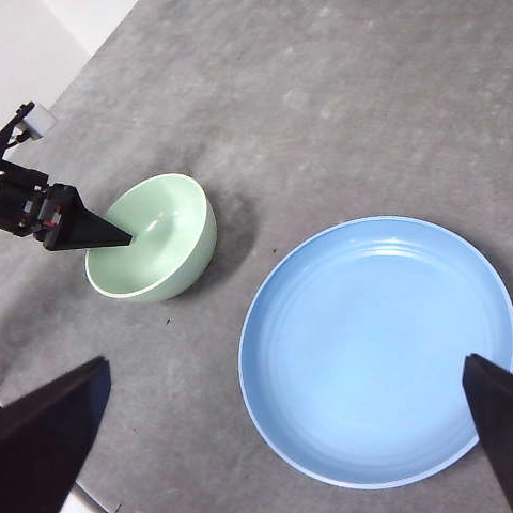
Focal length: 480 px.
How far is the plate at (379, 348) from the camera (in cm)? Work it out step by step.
Real size ≈ 19.5 cm
Edges: (307, 476), (442, 228)
Size in pixels = √((442 − 307)² + (476 − 228)²) = 282 px
Depth = focal length × real size / size in pixels = 480 × 19.5 / 282 = 33.2 cm
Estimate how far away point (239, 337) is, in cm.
41.0
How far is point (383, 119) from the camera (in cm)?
46.8
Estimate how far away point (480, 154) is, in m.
0.403
